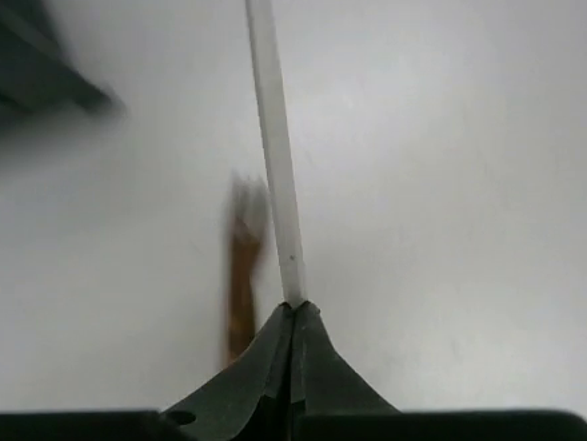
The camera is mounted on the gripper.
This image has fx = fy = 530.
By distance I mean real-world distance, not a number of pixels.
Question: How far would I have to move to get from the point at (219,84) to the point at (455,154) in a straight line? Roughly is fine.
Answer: 0.15 m

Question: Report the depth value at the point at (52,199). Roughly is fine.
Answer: 0.33 m

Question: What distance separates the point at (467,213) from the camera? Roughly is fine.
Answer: 0.33 m

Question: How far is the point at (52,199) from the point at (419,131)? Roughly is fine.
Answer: 0.23 m

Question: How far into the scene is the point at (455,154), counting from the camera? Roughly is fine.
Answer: 0.33 m

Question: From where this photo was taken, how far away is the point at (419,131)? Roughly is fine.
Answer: 0.33 m

